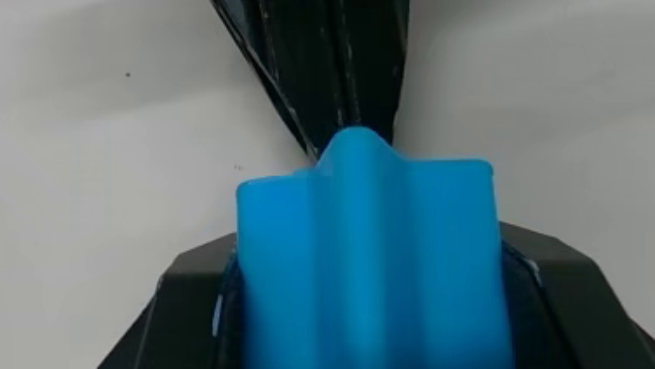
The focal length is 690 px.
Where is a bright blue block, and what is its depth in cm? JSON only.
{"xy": [371, 248], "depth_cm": 7.3}
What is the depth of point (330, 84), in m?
0.094
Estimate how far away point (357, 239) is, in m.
0.073
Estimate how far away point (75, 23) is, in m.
0.128
